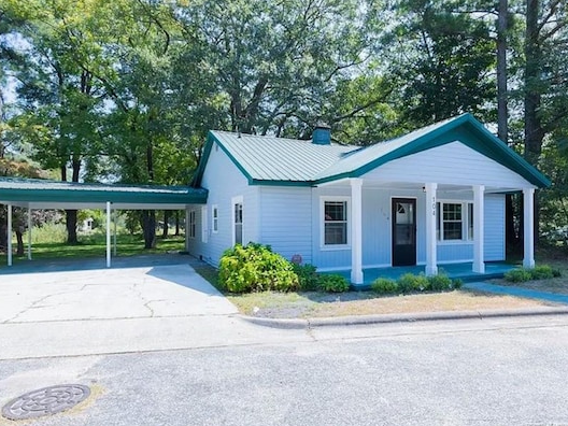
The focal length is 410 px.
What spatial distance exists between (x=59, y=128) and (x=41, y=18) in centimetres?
605

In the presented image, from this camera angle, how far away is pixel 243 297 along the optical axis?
8373 millimetres

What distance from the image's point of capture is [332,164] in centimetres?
1223

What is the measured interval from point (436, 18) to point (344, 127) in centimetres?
878

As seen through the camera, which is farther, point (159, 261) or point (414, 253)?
point (159, 261)

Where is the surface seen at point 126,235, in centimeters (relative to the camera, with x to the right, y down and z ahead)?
(-1666, 233, 4381)

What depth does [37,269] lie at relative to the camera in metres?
14.0

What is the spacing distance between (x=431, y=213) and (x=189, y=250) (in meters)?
12.6

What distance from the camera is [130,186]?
16077 mm

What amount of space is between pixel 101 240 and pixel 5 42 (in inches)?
593

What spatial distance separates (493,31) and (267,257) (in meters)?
16.5

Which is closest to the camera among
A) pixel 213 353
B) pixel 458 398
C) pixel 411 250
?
pixel 458 398

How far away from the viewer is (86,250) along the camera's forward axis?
907 inches

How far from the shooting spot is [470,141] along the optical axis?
34.9ft

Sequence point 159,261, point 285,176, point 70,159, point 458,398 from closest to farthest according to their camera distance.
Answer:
point 458,398, point 285,176, point 159,261, point 70,159

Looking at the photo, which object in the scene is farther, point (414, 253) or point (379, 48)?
point (379, 48)

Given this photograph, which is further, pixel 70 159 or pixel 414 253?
pixel 70 159

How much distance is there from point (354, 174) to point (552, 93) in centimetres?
1323

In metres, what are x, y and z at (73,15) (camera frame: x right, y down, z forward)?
(-12.48, -11.73, 24.65)

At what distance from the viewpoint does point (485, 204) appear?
1393 cm

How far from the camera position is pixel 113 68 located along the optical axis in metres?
25.6

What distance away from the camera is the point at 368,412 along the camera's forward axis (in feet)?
11.6

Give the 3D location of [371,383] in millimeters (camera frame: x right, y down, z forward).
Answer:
(903, 1754, 4183)
